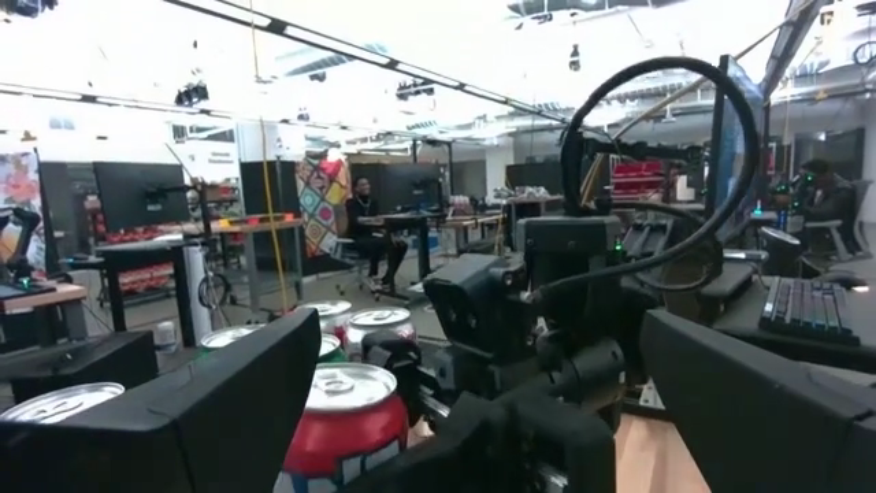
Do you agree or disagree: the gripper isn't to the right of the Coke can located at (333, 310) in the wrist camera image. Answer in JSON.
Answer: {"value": "disagree"}
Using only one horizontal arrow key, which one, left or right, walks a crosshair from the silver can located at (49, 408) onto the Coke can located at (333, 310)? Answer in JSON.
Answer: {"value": "right"}
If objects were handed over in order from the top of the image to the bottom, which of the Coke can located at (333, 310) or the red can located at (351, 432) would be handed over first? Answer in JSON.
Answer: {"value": "the Coke can"}
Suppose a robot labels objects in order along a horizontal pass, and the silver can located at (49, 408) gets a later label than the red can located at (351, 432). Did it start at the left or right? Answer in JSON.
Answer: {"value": "right"}
